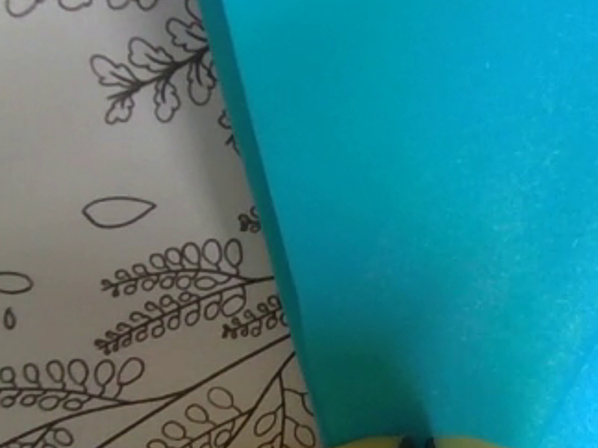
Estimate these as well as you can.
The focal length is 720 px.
<question>Find the depth of the surface at <106, 258>. (Unit: cm)</question>
<answer>Close to 8.1 cm.</answer>
<question>Find the depth of the surface at <574, 437>. (Unit: cm)</question>
<answer>Close to 9.5 cm.</answer>
<question>Find the depth of the surface at <99, 326>. (Unit: cm)</question>
<answer>Close to 8.2 cm.</answer>
<question>Find the depth of the surface at <213, 182>. (Unit: cm)</question>
<answer>Close to 8.1 cm.</answer>
